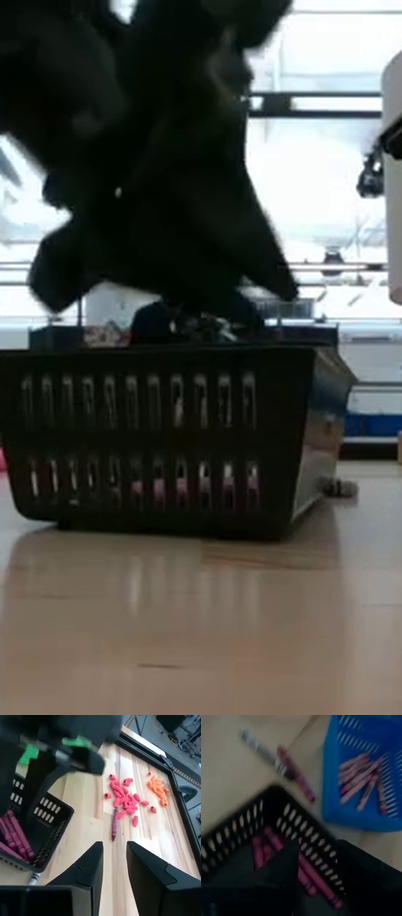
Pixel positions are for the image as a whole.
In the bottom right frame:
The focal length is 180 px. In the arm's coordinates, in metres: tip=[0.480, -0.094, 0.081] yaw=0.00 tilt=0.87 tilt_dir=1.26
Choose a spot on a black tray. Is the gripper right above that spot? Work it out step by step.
Black tray: at (206, 861)
Going straight down, the gripper lands at: (286, 871)
Offset right in the picture ≈ -0.069 m
Offset up in the picture ≈ 0.000 m
Picture right, in the arm's axes = (cos(yaw), sin(yaw)) = (cos(0.00), sin(0.00)) = (1.000, 0.000)
Picture up, in the arm's axes = (-sin(yaw), cos(yaw)) = (0.000, 1.000)
Move = offset right × picture right + offset up × picture up = -0.069 × (1.000, 0.000) + 0.000 × (0.000, 1.000) = (-0.069, 0.000) m
New position = tip + move = (0.480, -0.094) + (-0.069, 0.000) = (0.411, -0.094) m
Distance to move = √((-0.069)² + 0.000²) = 0.069 m
Lined up (within 0.02 m)? 0.069 ≥ 0.02, so no
